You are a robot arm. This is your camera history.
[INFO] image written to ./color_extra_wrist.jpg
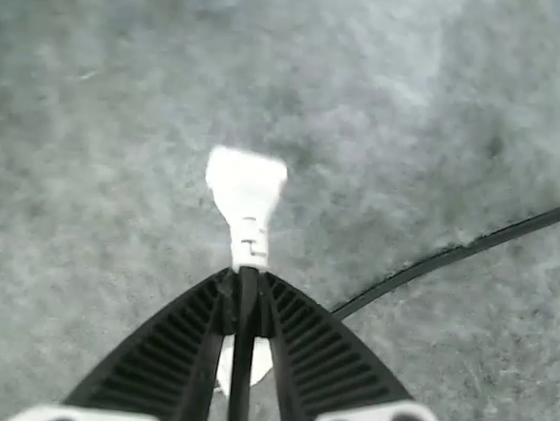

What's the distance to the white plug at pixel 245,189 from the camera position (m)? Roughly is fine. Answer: 0.14 m.
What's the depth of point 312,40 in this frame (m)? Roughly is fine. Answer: 0.15 m.
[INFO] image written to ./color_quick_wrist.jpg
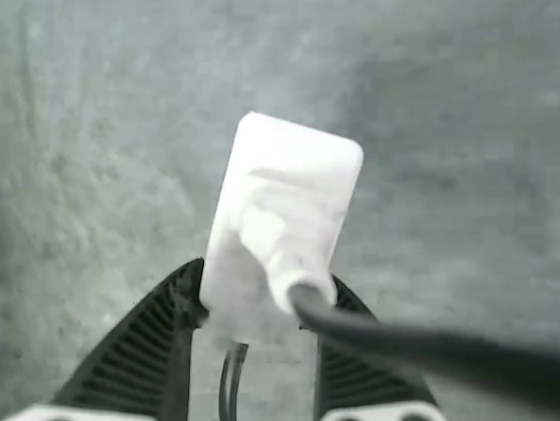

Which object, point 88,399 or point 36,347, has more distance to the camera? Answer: Point 36,347.
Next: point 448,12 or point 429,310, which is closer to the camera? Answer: Point 448,12.
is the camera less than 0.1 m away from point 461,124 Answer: Nope.
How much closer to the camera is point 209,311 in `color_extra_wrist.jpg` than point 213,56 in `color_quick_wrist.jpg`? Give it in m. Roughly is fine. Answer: 0.07 m.
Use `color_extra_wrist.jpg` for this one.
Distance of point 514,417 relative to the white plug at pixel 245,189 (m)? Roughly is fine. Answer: 0.17 m.
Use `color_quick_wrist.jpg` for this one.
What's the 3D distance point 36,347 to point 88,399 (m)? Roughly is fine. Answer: 0.16 m.
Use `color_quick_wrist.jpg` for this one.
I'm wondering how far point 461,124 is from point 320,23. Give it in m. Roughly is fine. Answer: 0.07 m.
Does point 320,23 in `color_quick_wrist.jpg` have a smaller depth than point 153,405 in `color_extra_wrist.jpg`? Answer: Nope.
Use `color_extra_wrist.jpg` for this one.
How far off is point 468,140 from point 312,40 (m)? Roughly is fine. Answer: 0.07 m.
